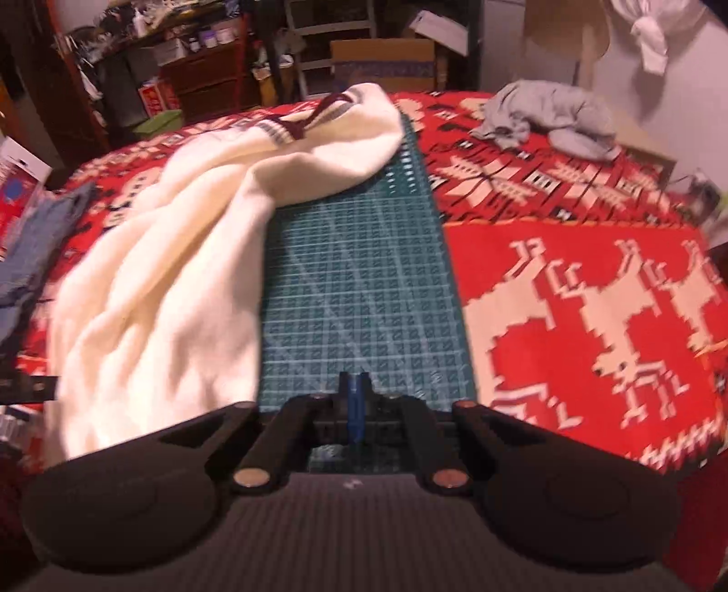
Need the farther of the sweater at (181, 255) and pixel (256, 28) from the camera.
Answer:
Pixel (256, 28).
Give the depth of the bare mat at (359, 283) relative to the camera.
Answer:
23.8cm.
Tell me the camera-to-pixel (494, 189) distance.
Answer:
28.6cm.
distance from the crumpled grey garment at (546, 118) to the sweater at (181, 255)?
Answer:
44.2cm.
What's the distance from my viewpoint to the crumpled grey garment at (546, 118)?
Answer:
33.6cm.
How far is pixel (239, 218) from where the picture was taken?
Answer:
25.2cm.
